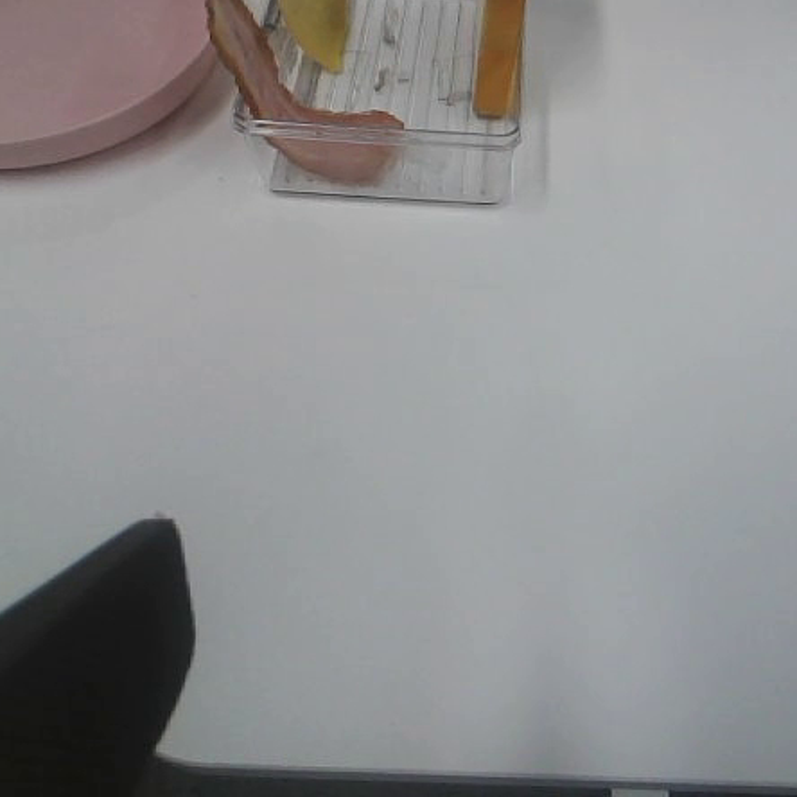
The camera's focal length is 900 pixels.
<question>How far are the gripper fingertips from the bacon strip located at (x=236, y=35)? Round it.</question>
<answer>14in.</answer>
